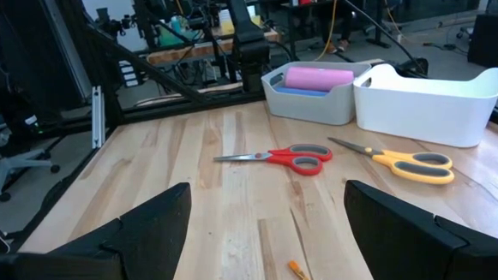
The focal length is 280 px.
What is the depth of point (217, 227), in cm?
34.6
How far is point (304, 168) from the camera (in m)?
0.422
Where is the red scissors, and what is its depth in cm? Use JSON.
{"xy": [302, 154], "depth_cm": 44.0}
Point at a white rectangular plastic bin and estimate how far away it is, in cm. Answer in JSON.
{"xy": [435, 111], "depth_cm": 39.8}
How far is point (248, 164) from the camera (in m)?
0.457
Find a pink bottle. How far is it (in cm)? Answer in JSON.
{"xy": [315, 79], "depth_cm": 58.0}
